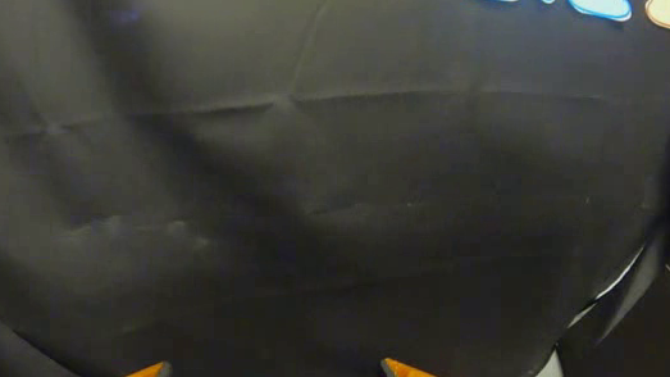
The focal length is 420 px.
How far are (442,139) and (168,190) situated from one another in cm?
42.9

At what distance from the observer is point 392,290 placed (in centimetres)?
76.2

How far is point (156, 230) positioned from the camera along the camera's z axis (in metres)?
0.564

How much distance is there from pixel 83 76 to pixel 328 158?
0.365m

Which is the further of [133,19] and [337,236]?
[337,236]

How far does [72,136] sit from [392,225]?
51.5cm

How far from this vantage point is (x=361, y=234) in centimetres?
68.7

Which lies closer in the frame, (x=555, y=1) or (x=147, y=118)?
(x=147, y=118)

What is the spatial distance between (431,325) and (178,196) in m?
0.602

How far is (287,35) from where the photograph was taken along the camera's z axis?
0.521 meters

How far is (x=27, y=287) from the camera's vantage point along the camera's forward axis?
19.21 inches

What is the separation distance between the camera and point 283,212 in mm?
626

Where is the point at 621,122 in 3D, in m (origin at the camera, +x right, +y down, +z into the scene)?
(0.604, -0.161, 0.717)

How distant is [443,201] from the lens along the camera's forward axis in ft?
2.325

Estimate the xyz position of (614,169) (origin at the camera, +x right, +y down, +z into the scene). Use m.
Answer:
(0.616, -0.052, 0.773)

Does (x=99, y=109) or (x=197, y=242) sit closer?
(x=99, y=109)

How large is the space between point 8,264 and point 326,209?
0.498 m

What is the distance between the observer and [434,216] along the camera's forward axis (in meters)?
0.716

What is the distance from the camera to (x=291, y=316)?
2.338ft

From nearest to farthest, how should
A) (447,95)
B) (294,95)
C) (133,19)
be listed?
(133,19) < (294,95) < (447,95)

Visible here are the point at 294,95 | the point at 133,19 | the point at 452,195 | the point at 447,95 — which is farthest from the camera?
the point at 452,195

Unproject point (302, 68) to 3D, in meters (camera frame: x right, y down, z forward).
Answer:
(-0.040, -0.187, 0.548)

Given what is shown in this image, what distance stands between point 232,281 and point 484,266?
498mm
